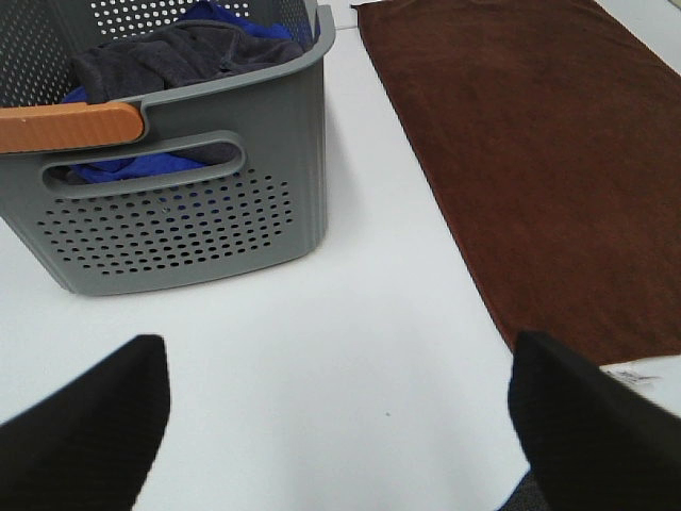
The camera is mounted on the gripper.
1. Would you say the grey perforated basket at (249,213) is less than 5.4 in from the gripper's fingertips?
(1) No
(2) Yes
1
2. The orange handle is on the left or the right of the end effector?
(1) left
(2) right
1
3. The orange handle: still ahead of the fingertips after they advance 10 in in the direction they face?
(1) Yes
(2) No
2
